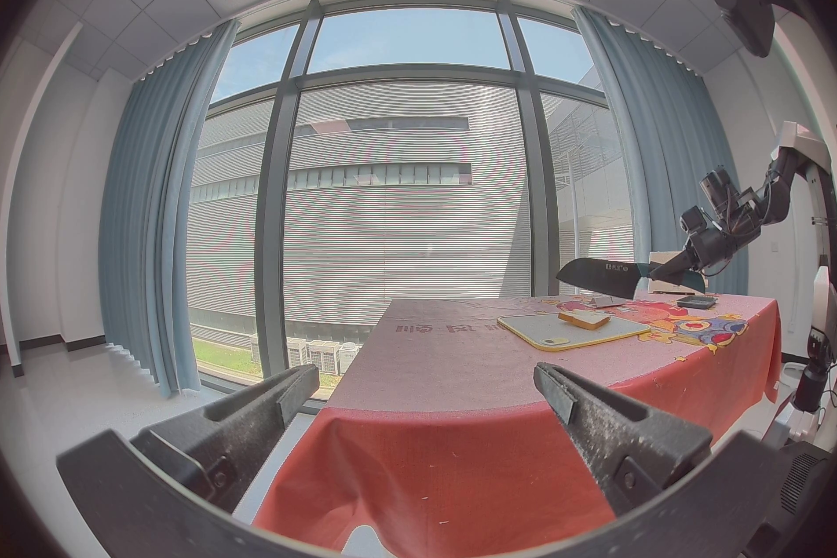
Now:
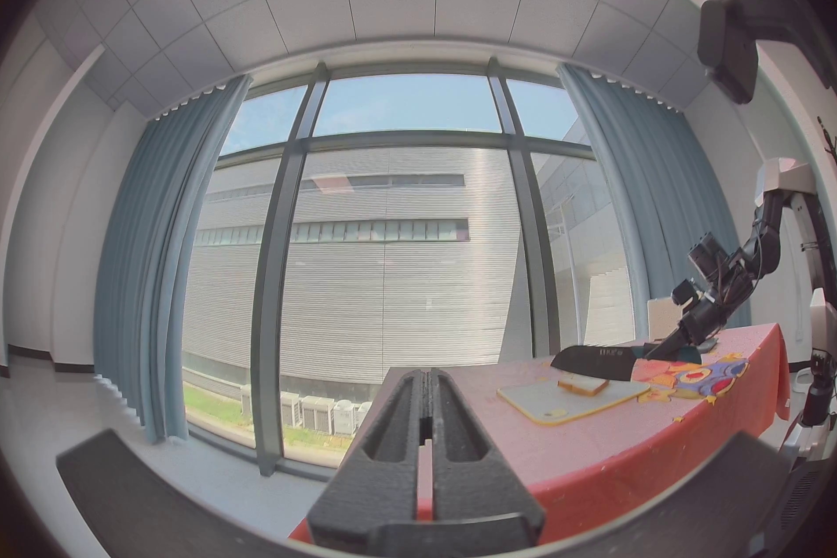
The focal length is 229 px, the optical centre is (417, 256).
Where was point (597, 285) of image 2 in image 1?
[599, 239]
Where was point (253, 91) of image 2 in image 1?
[241, 35]
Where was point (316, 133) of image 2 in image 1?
[310, 70]
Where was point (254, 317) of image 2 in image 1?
[256, 266]
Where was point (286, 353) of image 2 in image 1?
[291, 299]
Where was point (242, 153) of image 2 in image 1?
[232, 98]
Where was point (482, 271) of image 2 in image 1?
[485, 215]
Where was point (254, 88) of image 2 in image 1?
[242, 32]
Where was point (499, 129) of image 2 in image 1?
[508, 66]
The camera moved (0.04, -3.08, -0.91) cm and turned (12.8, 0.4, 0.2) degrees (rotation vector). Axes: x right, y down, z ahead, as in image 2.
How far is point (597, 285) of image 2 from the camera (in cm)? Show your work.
Same point in image 1: (599, 239)
Lens distortion: too large to triangulate
Estimated depth ≈ 113.4 cm
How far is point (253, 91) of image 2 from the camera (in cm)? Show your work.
Same point in image 1: (241, 35)
Lens distortion: too large to triangulate
Estimated depth ≈ 156.6 cm
